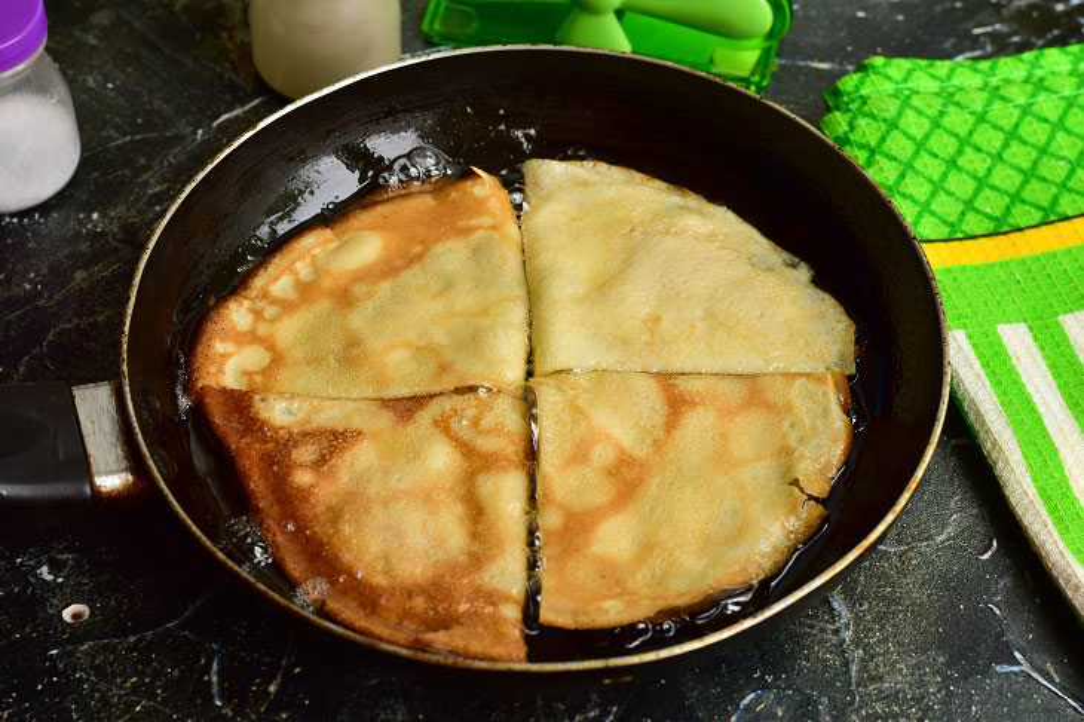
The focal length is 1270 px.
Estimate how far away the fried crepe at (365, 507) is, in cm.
36.8
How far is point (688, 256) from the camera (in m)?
0.418
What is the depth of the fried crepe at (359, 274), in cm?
41.2
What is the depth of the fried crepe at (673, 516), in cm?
37.5
